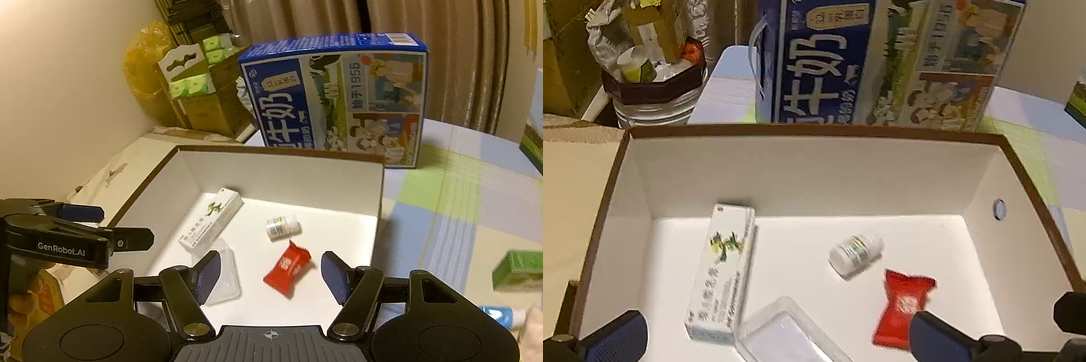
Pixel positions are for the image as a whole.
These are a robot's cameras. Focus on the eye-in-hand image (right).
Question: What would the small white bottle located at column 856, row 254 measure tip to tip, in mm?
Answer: About 52 millimetres

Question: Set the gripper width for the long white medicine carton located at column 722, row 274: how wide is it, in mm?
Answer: About 42 millimetres

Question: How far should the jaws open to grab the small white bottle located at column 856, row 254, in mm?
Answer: About 34 millimetres

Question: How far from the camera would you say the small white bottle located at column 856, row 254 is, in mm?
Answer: About 350 millimetres

